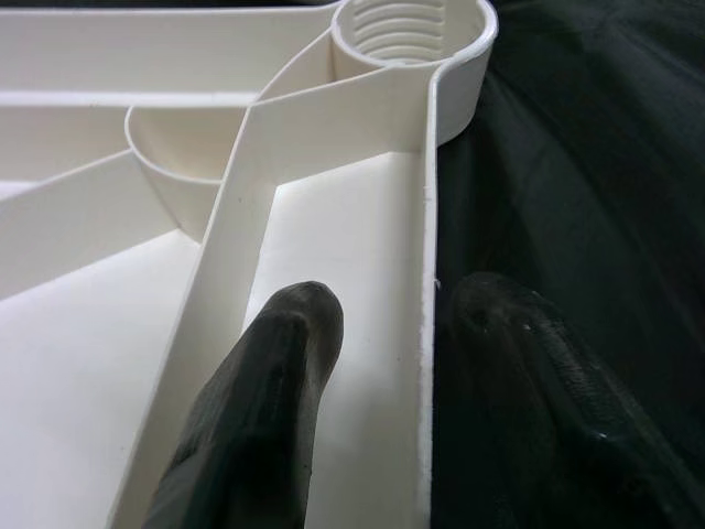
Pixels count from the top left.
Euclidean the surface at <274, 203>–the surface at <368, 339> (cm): 7.2
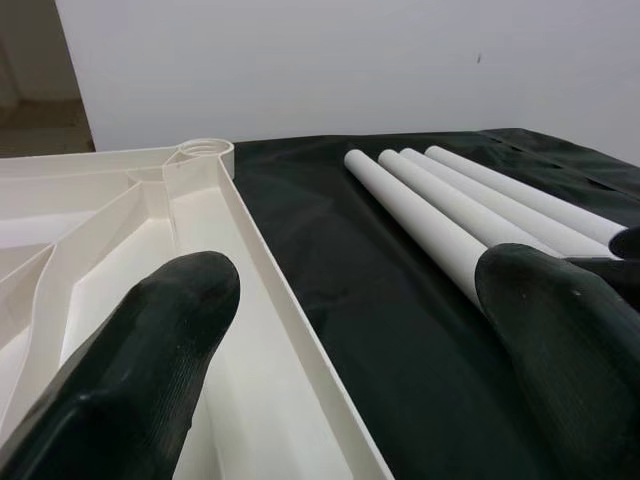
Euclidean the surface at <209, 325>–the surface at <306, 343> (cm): 11.3
